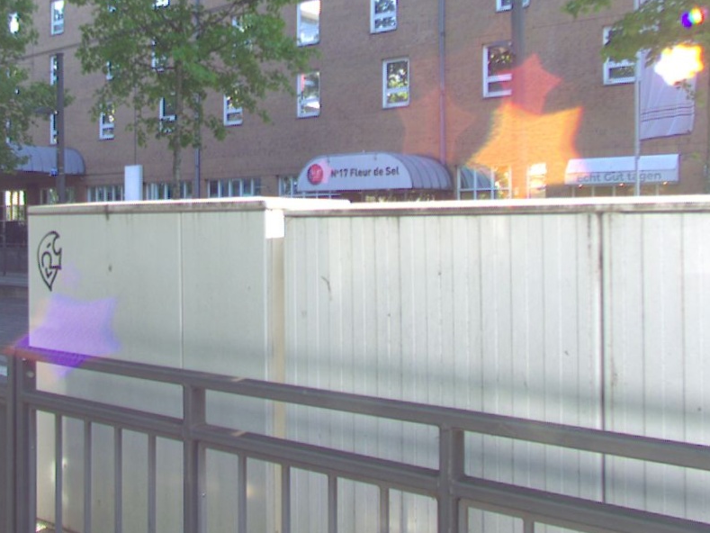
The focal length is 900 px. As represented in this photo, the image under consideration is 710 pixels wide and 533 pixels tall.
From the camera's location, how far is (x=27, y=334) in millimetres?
13714

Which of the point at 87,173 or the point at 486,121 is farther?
the point at 87,173

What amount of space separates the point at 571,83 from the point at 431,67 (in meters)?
4.91

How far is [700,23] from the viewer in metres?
15.0

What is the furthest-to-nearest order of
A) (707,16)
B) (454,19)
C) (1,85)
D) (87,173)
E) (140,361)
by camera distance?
(87,173), (454,19), (1,85), (707,16), (140,361)

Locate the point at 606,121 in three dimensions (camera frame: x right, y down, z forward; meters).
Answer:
(7.43, -4.32, 28.95)

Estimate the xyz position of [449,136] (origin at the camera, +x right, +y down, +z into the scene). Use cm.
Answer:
(311, -435, 3171)

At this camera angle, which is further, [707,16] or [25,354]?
[707,16]

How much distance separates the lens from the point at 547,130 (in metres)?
29.9

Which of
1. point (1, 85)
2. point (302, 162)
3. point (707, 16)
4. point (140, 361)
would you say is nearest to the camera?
point (140, 361)

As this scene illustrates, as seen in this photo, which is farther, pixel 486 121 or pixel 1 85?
pixel 486 121

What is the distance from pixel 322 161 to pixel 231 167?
709 cm

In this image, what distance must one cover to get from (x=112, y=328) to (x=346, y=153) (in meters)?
20.2

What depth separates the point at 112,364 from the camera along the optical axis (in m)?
10.7

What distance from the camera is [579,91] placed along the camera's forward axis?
2935 centimetres

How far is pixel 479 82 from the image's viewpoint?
1225 inches

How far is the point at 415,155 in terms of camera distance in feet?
106

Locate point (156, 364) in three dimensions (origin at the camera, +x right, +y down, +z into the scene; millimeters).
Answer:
(-2421, 1161, 10776)

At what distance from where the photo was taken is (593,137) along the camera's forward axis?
29.2 m

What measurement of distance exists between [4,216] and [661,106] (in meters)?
34.9

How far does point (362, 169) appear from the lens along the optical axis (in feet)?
99.5

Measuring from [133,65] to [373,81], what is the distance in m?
13.6

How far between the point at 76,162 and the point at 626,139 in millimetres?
25282
